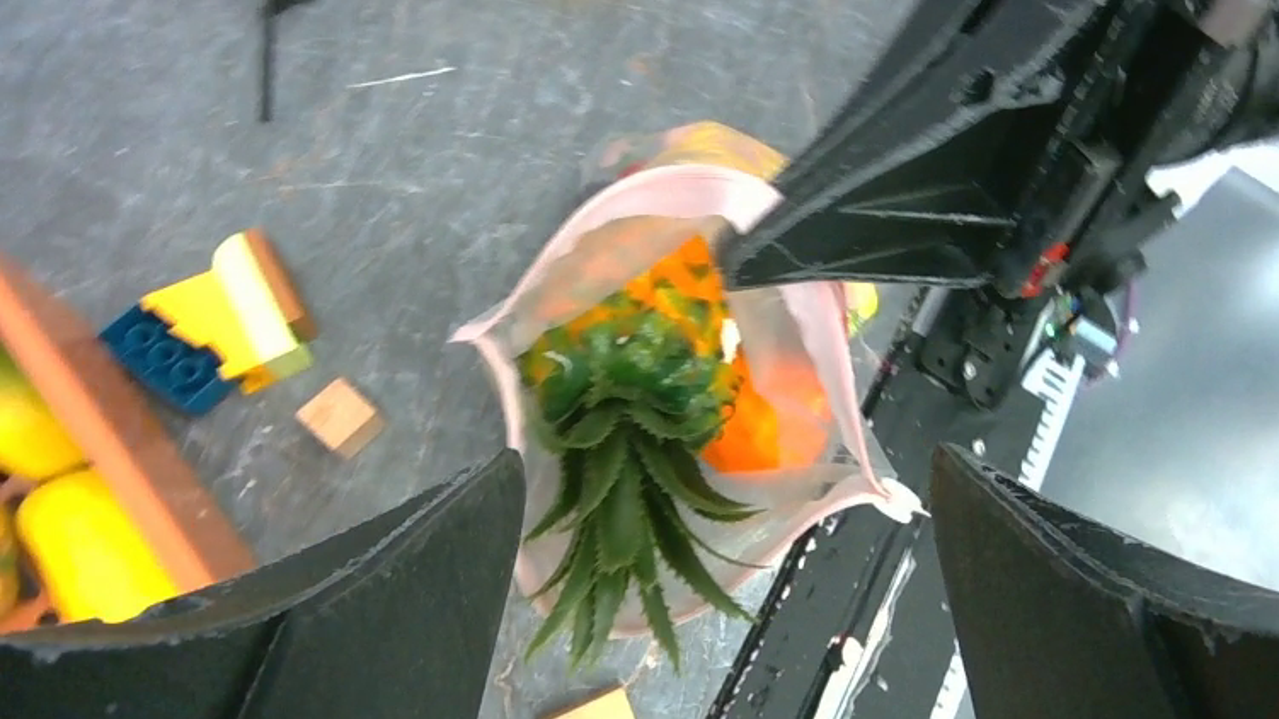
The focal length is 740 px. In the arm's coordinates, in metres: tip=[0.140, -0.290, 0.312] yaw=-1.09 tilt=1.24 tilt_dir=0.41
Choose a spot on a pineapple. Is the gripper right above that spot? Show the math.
Pineapple: at (634, 372)
Spot straight below the gripper: (666, 528)
Error right in the image ~ -0.013 m
Error up in the image ~ 0.053 m
Image right, in the arm's axes = (cos(yaw), sin(yaw)) = (cos(-1.09), sin(-1.09)) = (0.462, -0.887)
Image up, in the arm's axes = (-sin(yaw), cos(yaw)) = (0.887, 0.462)
Move = error right * image right + error up * image up = -0.013 * (0.462, -0.887) + 0.053 * (0.887, 0.462) = (0.041, 0.036) m
Goal = tip + move = (0.140, -0.290) + (0.041, 0.036) = (0.181, -0.254) m
Length of the move = sqrt(0.041**2 + 0.036**2) = 0.055 m
Lined up (within 0.02 m)? 0.055 >= 0.02, so no
